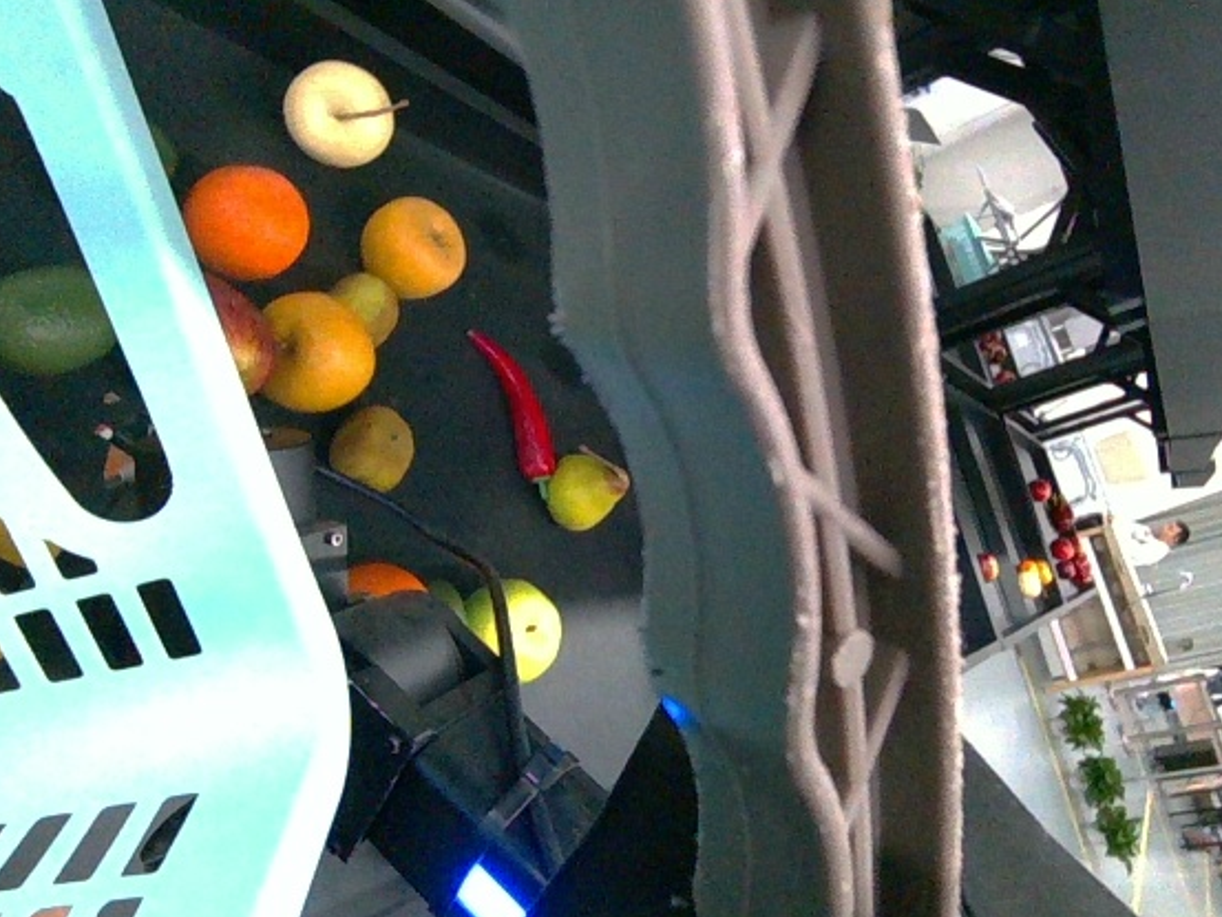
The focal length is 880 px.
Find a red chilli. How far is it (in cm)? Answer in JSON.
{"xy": [520, 407], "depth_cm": 79.9}
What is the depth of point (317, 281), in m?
0.67
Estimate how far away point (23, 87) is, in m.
0.18
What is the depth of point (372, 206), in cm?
74.4
